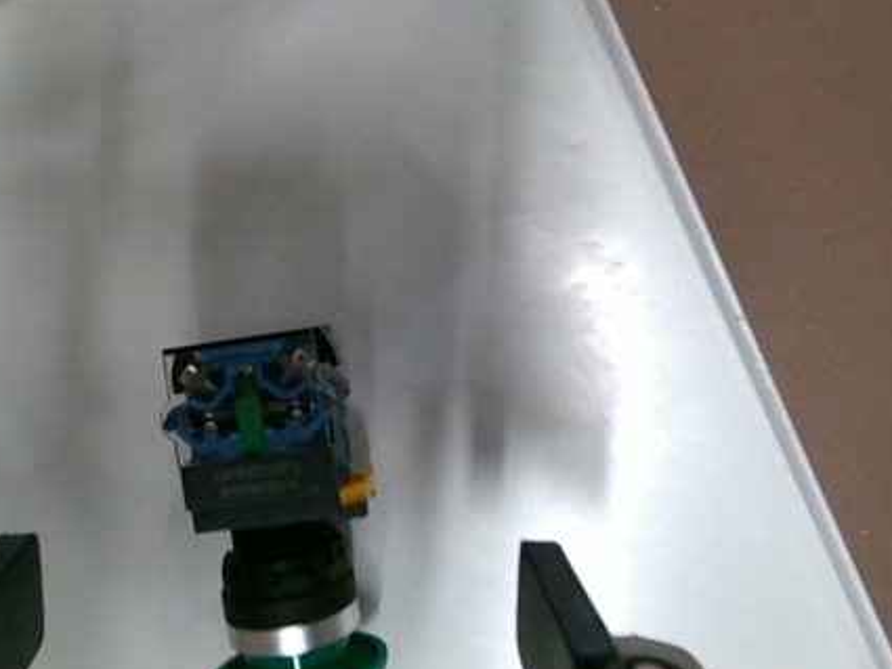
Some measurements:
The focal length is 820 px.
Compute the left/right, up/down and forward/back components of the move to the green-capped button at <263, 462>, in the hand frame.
Left 0.5 cm / up 1.9 cm / forward 0.5 cm.

